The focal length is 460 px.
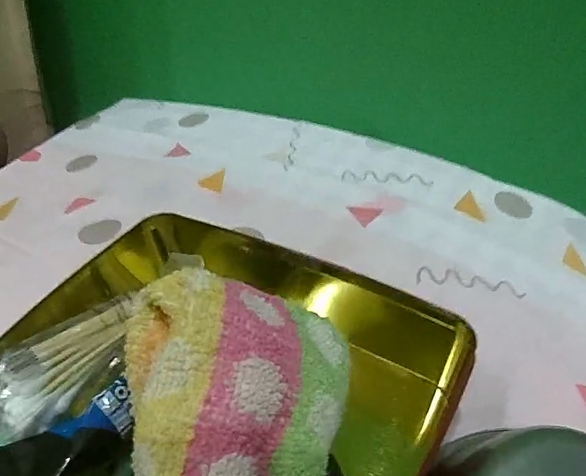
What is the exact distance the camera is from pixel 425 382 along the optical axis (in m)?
0.201

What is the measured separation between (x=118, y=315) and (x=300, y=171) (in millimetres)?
209

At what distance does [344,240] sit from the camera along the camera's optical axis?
29.1 cm

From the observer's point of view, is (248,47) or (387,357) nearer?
(387,357)

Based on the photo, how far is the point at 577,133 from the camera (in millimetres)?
301

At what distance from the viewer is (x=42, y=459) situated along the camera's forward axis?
12.5 cm

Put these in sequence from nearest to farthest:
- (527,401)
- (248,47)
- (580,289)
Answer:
(527,401), (580,289), (248,47)

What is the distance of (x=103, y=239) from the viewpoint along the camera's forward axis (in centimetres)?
29.9

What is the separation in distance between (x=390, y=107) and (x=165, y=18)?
0.878ft

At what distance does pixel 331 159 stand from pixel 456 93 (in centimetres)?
11.9

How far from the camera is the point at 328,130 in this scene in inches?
16.46

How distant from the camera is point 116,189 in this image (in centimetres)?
35.5

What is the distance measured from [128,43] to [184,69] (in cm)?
9.6

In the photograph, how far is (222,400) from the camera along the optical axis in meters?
0.089

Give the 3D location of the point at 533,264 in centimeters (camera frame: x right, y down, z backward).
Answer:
(15.7, 0.9, -27.1)

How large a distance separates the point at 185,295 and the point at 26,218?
29.8 cm

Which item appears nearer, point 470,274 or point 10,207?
point 470,274

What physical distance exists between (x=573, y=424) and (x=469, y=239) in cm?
14.0

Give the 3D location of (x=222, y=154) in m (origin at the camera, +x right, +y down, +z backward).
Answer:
(-0.059, -0.073, -0.391)

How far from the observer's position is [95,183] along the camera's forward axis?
0.366 m

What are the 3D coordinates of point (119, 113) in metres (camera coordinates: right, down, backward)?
(-0.195, -0.154, -0.500)

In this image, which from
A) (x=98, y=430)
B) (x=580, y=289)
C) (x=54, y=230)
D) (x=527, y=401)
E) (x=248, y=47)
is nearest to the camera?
(x=98, y=430)

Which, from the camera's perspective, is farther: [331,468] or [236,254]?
[236,254]
